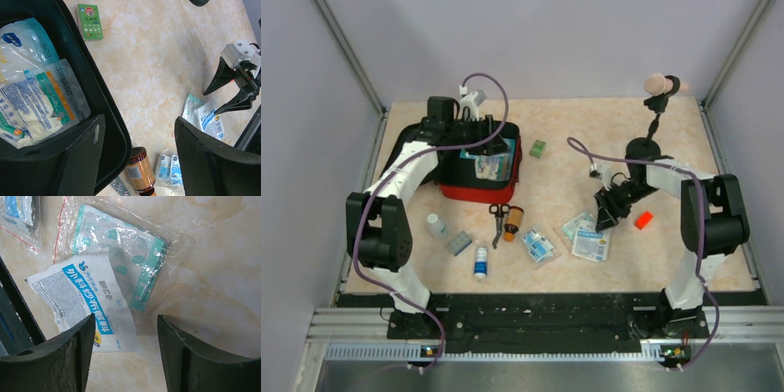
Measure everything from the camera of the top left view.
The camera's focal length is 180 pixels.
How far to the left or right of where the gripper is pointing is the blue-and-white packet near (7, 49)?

16.4 cm left

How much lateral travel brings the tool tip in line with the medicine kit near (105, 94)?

4.3 cm left

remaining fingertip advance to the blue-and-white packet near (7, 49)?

Around 10.5 cm

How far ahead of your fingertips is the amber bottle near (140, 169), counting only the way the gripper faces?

Around 1.9 cm

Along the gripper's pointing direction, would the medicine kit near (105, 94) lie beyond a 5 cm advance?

Yes

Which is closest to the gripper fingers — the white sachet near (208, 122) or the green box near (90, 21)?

The green box

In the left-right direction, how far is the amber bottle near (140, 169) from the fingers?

0.4 cm right

